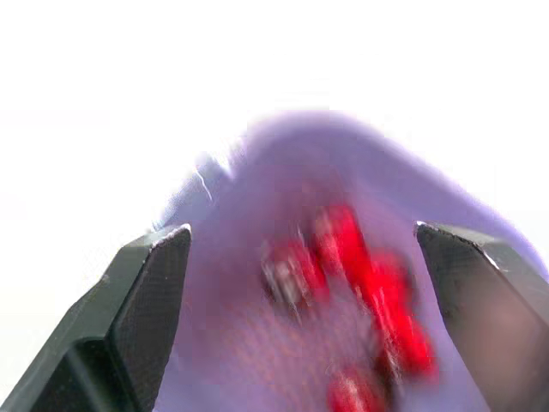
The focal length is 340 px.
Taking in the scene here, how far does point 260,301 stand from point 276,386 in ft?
0.144

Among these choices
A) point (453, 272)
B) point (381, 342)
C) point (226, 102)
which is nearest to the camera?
point (453, 272)

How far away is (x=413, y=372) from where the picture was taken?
0.549ft

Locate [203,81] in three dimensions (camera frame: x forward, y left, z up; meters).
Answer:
(0.230, 0.049, 0.085)

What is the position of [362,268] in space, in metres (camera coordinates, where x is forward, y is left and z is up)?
(0.186, -0.048, -0.034)

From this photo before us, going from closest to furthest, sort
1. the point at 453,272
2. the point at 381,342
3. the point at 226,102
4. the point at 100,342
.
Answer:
the point at 100,342, the point at 453,272, the point at 381,342, the point at 226,102

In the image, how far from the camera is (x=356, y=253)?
187 mm

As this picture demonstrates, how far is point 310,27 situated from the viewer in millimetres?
247

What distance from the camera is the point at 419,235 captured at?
0.331ft

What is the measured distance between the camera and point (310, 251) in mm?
192

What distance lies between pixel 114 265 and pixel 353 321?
0.143 metres

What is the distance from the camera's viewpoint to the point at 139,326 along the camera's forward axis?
0.215 feet

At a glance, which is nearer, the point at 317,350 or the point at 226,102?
the point at 317,350

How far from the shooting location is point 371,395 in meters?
0.168

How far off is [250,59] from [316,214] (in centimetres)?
12.1

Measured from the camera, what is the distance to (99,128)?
0.221 meters

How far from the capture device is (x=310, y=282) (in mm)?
187

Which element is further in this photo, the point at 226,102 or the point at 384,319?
the point at 226,102

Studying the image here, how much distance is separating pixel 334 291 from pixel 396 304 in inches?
1.33

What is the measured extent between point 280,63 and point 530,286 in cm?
21.2

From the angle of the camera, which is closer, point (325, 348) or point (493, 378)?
point (493, 378)

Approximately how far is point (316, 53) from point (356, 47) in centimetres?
3.1

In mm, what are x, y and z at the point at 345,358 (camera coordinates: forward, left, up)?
(175, -37, -79)
